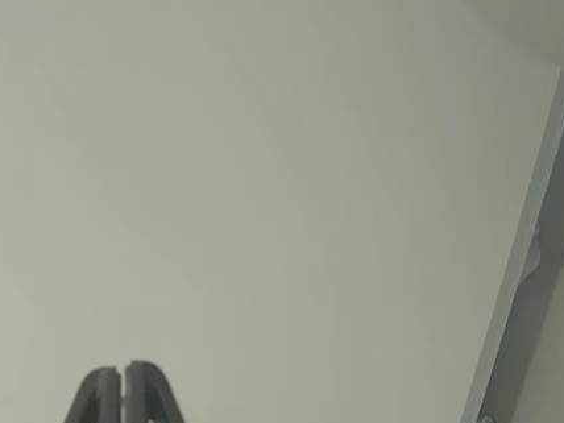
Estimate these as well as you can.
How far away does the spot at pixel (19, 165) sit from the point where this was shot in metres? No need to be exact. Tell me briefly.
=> It's about 0.67 m away.
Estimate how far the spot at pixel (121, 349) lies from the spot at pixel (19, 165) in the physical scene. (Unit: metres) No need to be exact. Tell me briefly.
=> Estimated: 0.25 m.
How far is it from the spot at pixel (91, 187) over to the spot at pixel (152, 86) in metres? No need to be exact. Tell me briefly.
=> Roughly 0.12 m.
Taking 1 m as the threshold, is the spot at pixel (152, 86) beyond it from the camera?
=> No.
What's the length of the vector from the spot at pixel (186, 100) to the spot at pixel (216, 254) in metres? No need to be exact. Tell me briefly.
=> About 0.17 m, straight-line.
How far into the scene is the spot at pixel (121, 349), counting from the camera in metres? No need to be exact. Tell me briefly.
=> I'd estimate 0.74 m.
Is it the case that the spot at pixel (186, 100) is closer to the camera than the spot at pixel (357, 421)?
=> Yes.
